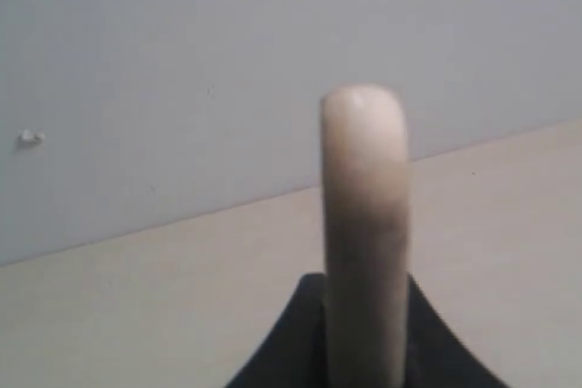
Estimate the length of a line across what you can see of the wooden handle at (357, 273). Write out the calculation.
Physical size: about 1.1 cm
Edge pixels: (327, 274), (405, 272)
Size in pixels = sqrt((405 - 327)^2 + (274 - 272)^2) = 78 px
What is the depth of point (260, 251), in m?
0.52
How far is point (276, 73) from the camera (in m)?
0.52
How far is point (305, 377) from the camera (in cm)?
8.0
